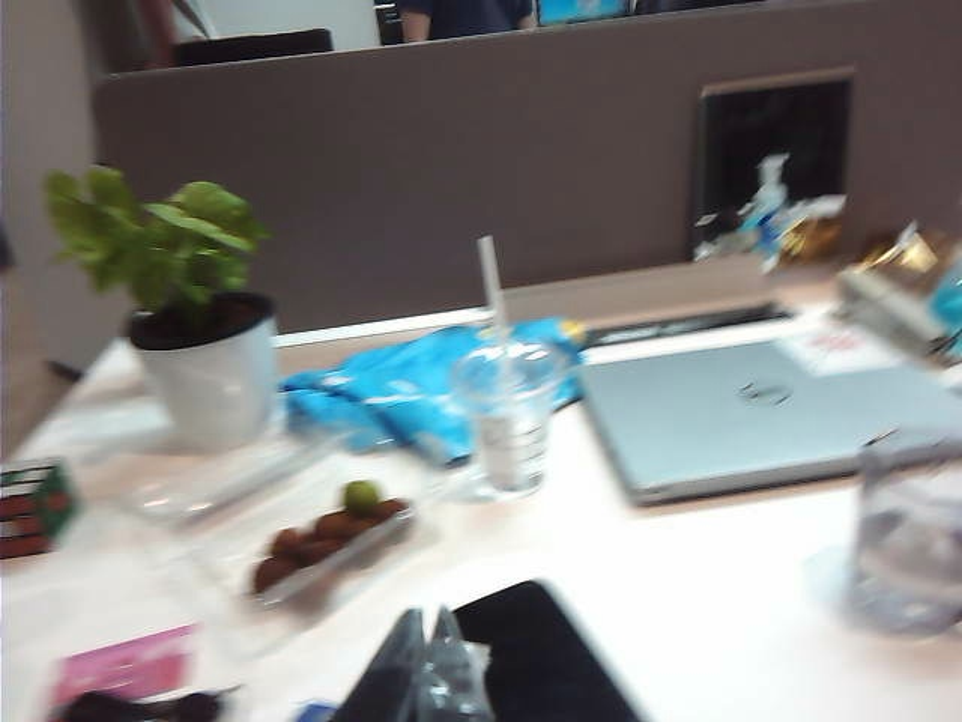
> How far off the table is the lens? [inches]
It's 14.0 in up.
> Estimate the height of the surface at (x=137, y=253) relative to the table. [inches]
Its height is 8.0 in.
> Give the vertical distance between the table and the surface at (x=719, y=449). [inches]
It's 0.8 in up.
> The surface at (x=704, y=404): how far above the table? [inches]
It's 0.8 in up.
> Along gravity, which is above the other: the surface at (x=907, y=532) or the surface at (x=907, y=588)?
The surface at (x=907, y=532) is higher.
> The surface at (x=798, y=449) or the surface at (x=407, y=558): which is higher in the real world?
The surface at (x=798, y=449) is higher.
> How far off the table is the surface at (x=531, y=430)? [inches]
It's 2.7 in up.
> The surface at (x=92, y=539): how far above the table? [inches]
Its height is 0.0 in.
